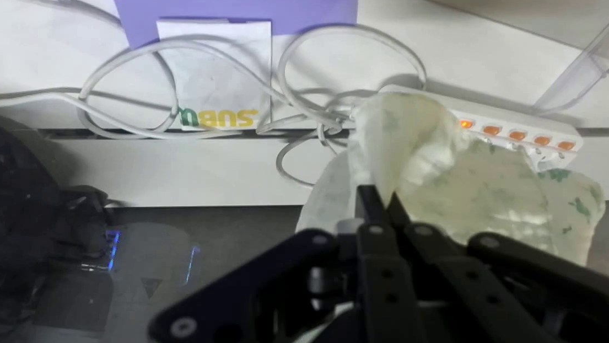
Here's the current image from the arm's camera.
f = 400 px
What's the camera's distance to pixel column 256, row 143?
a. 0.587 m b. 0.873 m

a.

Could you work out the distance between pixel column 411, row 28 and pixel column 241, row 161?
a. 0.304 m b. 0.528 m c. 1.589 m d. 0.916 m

a.

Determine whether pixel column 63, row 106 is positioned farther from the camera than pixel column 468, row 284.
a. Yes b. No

a.

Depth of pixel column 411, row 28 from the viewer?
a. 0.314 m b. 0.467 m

b.

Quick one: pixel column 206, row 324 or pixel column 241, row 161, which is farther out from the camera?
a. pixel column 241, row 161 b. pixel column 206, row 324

a.

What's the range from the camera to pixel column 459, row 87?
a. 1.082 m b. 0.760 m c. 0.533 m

c.

